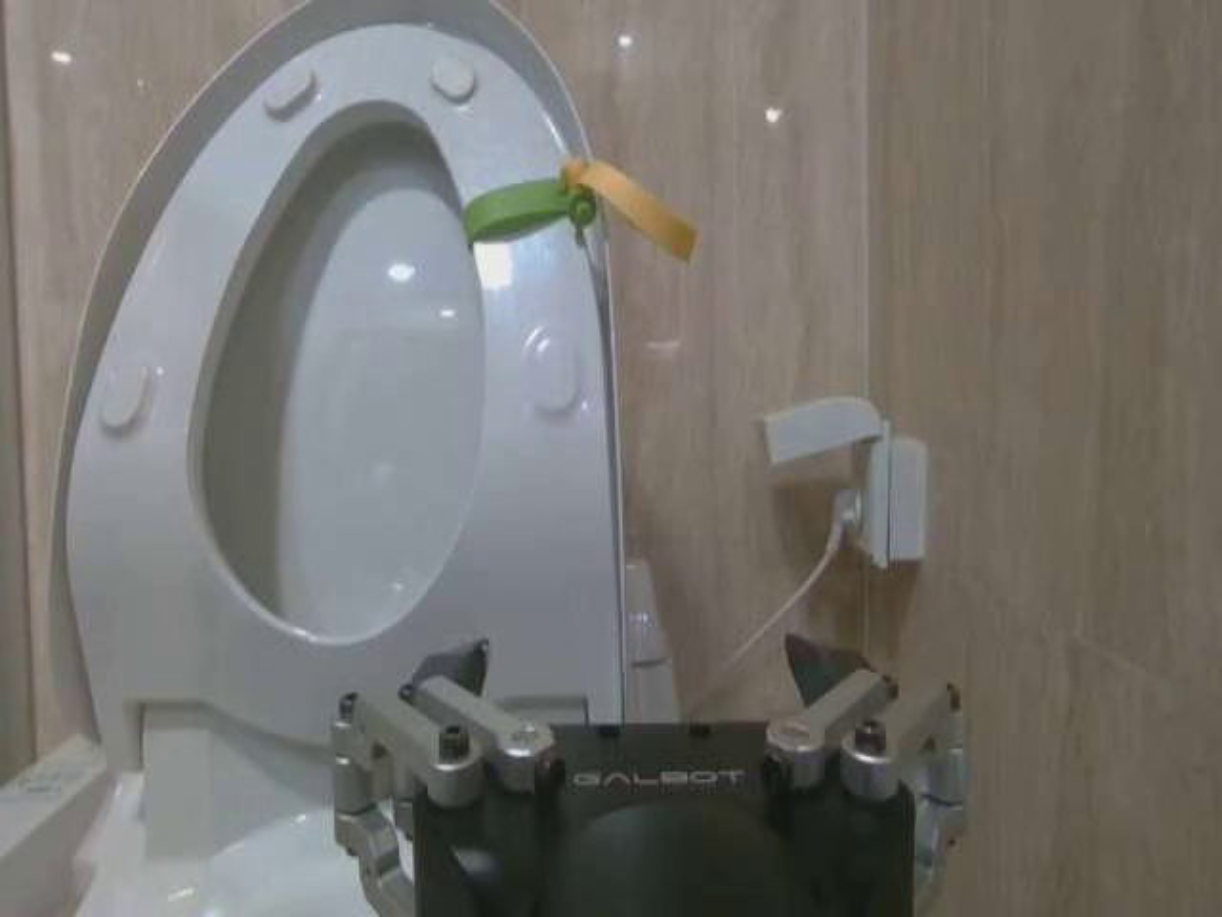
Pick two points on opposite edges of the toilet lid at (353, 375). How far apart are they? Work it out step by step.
True size ≈ 37.9 cm
Endpoints: (73, 390), (607, 363)
Size in the image = sqrt((607 - 73)^2 + (390 - 363)^2) = 535 px
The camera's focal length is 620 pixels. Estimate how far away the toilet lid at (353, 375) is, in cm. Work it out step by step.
Distance = focal length * true size / size in the image = 620 * 37.9 / 535 = 43.9 cm
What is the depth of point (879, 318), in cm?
72.3
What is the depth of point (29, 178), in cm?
77.9
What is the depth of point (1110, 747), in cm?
38.6
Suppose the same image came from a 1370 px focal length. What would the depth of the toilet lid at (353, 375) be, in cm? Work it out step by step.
Distance = focal length * true size / size in the image = 1370 * 37.9 / 535 = 97.1 cm
